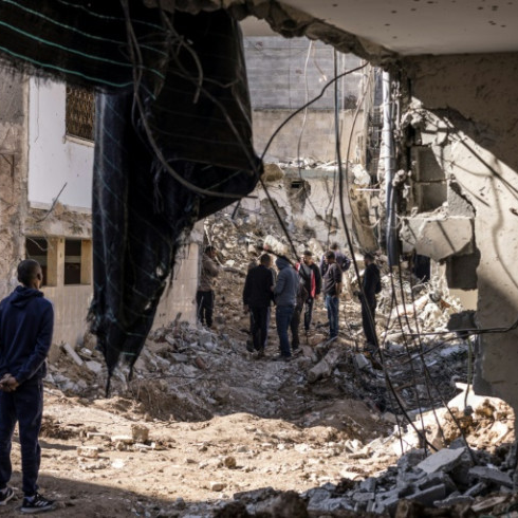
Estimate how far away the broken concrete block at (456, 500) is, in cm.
553.1
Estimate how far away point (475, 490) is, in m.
5.730
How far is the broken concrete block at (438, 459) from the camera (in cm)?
622.3
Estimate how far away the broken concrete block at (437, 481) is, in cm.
585.9
